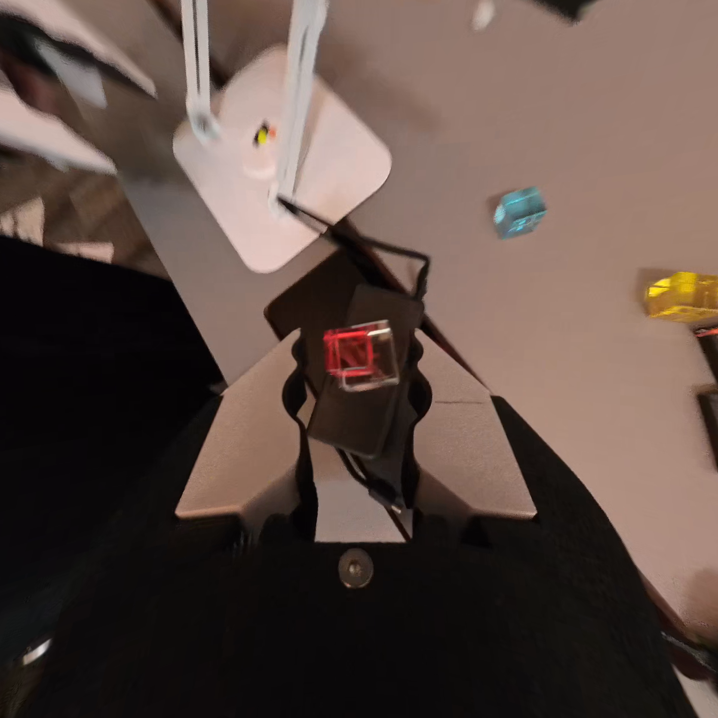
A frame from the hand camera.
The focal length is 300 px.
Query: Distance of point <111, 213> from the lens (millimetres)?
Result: 1333 millimetres.
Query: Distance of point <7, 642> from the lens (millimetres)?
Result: 188 millimetres.
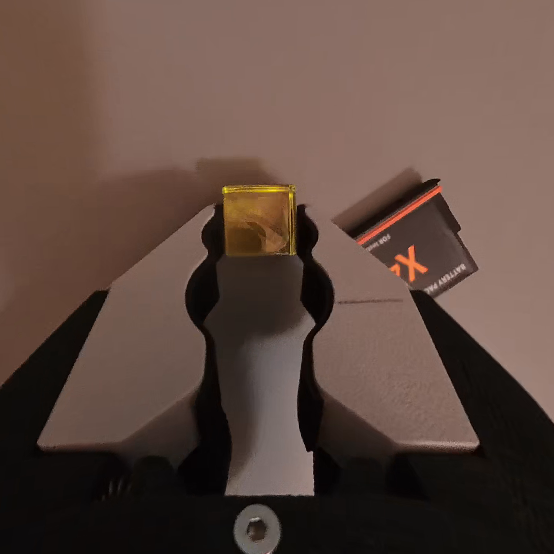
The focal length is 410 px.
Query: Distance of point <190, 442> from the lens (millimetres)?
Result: 75 millimetres.
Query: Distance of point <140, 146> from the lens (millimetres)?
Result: 158 millimetres.
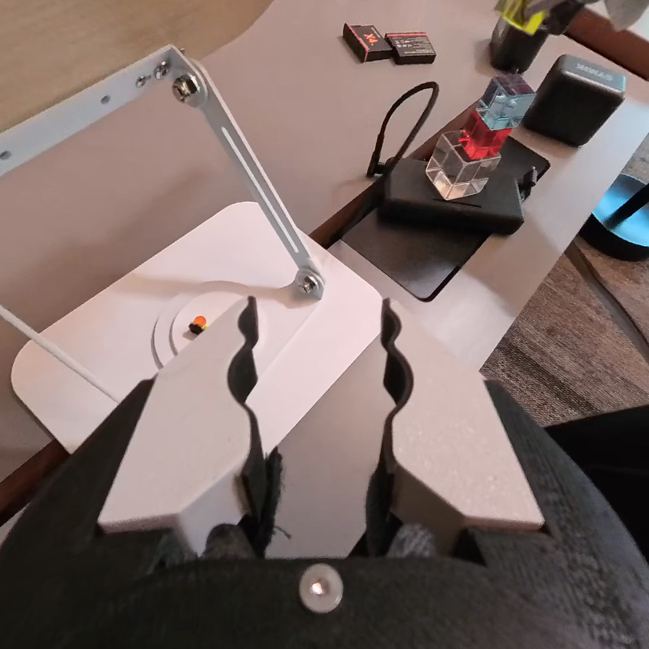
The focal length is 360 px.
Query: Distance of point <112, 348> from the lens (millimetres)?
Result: 246 millimetres.
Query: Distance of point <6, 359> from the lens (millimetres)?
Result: 237 millimetres.
